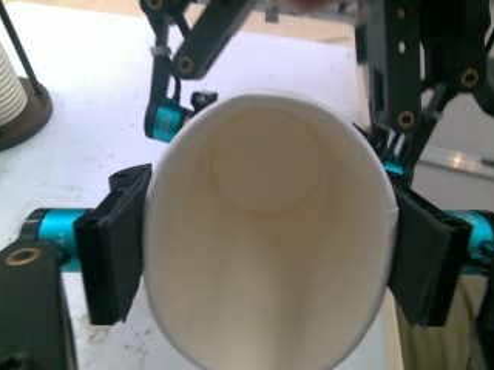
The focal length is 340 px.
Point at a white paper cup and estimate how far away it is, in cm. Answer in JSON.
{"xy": [303, 302], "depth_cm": 10.0}
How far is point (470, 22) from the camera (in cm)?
10.3
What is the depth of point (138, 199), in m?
0.09
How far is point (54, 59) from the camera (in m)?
0.39
